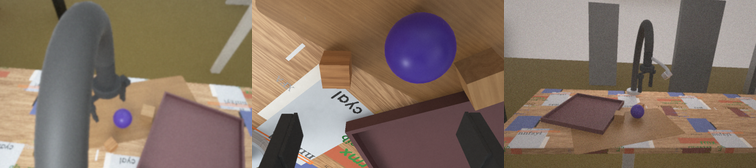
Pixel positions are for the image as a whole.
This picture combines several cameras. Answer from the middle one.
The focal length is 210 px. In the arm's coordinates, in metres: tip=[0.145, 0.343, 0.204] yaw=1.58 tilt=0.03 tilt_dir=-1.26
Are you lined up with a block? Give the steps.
Block: pixel (336, 69)
Spot straight below the gripper: (375, 27)
Offset right in the picture ≈ -0.041 m
Offset up in the picture ≈ -0.034 m
Picture right, in the arm's axes = (cos(yaw), sin(yaw)) = (cos(1.58), sin(1.58)) = (-0.009, 1.000)
Picture up, in the arm's axes = (-sin(yaw), cos(yaw)) = (-1.000, -0.009)
Move = offset right × picture right + offset up × picture up = -0.041 × (-0.009, 1.000) + (-0.034) × (-1.000, -0.009) = (0.034, -0.041) m
Goal = tip + move = (0.145, 0.343) + (0.034, -0.041) = (0.179, 0.302) m
Length of the move = √(0.034² + (-0.041)²) = 0.053 m
Lined up (within 0.02 m)? 0.053 ≥ 0.02, so no
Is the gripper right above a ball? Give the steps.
Ball: pixel (420, 47)
Spot straight below the gripper: (375, 27)
Offset right in the picture ≈ 0.034 m
Offset up in the picture ≈ 0.009 m (measured in the arm's xy plane; from this camera angle, the point appears below the landing spot)
Picture right, in the arm's axes = (cos(yaw), sin(yaw)) = (cos(1.58), sin(1.58)) = (-0.009, 1.000)
Picture up, in the arm's axes = (-sin(yaw), cos(yaw)) = (-1.000, -0.009)
Move = offset right × picture right + offset up × picture up = 0.034 × (-0.009, 1.000) + 0.009 × (-1.000, -0.009) = (-0.009, 0.034) m
Goal = tip + move = (0.145, 0.343) + (-0.009, 0.034) = (0.136, 0.377) m
Length of the move = √((-0.009)² + 0.034²) = 0.035 m
Lined up (within 0.02 m)? 0.035 ≥ 0.02, so no
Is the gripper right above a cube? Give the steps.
Cube: pixel (485, 78)
Spot straight below the gripper: (375, 27)
Offset right in the picture ≈ 0.112 m
Offset up in the picture ≈ -0.035 m
Picture right, in the arm's axes = (cos(yaw), sin(yaw)) = (cos(1.58), sin(1.58)) = (-0.009, 1.000)
Picture up, in the arm's axes = (-sin(yaw), cos(yaw)) = (-1.000, -0.009)
Move = offset right × picture right + offset up × picture up = 0.112 × (-0.009, 1.000) + (-0.035) × (-1.000, -0.009) = (0.034, 0.112) m
Goal = tip + move = (0.145, 0.343) + (0.034, 0.112) = (0.179, 0.455) m
Length of the move = √(0.034² + 0.112²) = 0.117 m
Lined up (within 0.02 m)? 0.117 ≥ 0.02, so no
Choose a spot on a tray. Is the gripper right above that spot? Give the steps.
Tray: pixel (436, 156)
Spot straight below the gripper: (375, 27)
Offset right in the picture ≈ 0.112 m
Offset up in the picture ≈ -0.225 m
Picture right, in the arm's axes = (cos(yaw), sin(yaw)) = (cos(1.58), sin(1.58)) = (-0.009, 1.000)
Picture up, in the arm's axes = (-sin(yaw), cos(yaw)) = (-1.000, -0.009)
Move = offset right × picture right + offset up × picture up = 0.112 × (-0.009, 1.000) + (-0.225) × (-1.000, -0.009) = (0.224, 0.114) m
Goal = tip + move = (0.145, 0.343) + (0.224, 0.114) = (0.369, 0.457) m
Length of the move = √(0.224² + 0.114²) = 0.251 m
Lined up (within 0.02 m)? 0.251 ≥ 0.02, so no
